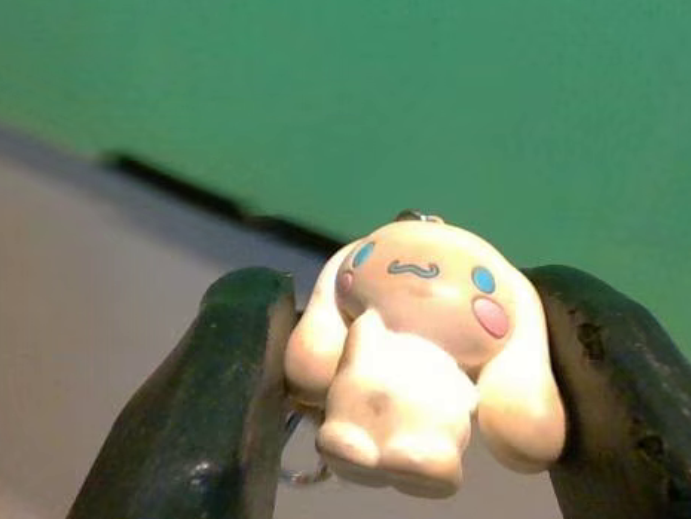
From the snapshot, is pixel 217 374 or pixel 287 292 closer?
pixel 217 374

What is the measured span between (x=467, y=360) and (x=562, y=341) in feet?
0.046

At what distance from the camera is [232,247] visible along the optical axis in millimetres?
372

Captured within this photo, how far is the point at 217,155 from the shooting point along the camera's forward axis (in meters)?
0.329

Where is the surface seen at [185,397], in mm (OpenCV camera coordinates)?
(-17, 15, 65)

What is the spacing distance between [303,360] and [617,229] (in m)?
0.219

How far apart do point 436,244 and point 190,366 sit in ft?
0.127

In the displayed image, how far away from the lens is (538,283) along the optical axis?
90 millimetres

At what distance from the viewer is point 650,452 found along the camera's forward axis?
0.062 metres

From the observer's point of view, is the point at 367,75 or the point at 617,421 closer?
the point at 617,421

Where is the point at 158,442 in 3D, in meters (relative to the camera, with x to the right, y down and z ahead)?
(-0.019, 0.018, 0.061)

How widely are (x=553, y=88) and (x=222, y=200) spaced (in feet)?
0.625

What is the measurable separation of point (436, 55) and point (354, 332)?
20.4cm

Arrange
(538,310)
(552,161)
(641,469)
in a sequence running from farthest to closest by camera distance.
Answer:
(552,161) → (538,310) → (641,469)

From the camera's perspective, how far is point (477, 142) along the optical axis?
26.6cm

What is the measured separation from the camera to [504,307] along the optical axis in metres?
0.082

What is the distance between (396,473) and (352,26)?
23.2 cm

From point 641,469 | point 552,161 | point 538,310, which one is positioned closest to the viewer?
point 641,469

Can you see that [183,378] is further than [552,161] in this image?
No

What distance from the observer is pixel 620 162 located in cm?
24.6

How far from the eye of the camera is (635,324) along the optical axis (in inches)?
2.90

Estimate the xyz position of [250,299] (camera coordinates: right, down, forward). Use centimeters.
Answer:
(-1.3, 0.5, 8.3)

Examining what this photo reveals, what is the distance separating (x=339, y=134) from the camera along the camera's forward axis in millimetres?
292
